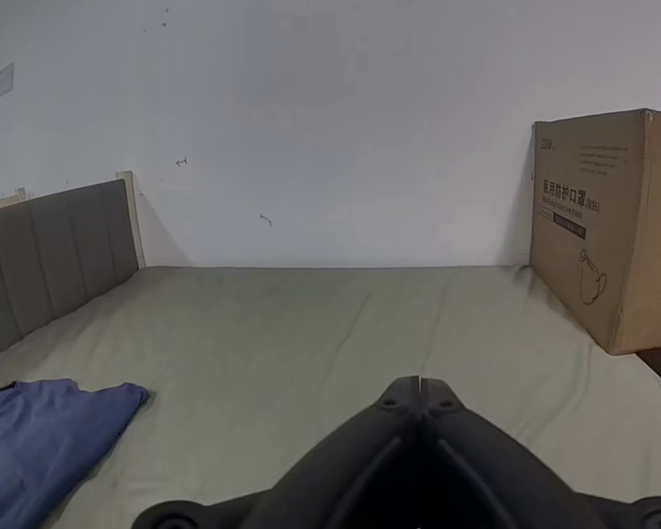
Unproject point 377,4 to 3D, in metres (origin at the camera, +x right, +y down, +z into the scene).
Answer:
(0.109, -0.827, 0.932)

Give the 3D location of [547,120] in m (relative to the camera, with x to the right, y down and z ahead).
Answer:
(0.686, -0.467, 0.933)

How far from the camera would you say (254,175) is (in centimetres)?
120.6

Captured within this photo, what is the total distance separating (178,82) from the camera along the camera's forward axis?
1.155m

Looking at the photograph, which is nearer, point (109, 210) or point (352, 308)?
point (352, 308)

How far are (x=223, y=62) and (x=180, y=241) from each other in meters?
0.682

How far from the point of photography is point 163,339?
79.6 centimetres

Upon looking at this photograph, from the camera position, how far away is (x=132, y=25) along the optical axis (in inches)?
43.92

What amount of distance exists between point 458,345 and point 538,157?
70.6 cm

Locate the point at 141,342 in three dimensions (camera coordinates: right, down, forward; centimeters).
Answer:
(-46.0, 18.8, 78.4)

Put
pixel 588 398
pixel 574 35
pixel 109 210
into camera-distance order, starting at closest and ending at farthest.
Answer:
pixel 588 398 → pixel 574 35 → pixel 109 210

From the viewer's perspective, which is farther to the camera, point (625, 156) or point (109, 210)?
point (109, 210)

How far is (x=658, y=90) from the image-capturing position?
2.495 feet

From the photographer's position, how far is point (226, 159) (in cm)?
120.9

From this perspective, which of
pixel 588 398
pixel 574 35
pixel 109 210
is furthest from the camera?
pixel 109 210

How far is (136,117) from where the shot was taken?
1.231 m

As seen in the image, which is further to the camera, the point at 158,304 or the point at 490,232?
the point at 490,232

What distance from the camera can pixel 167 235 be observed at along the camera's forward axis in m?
1.357

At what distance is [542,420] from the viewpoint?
1.445 ft

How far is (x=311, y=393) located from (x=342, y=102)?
2.879 feet

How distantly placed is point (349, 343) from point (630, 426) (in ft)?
1.806

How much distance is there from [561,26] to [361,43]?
2.217ft

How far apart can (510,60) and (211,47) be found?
103.3cm
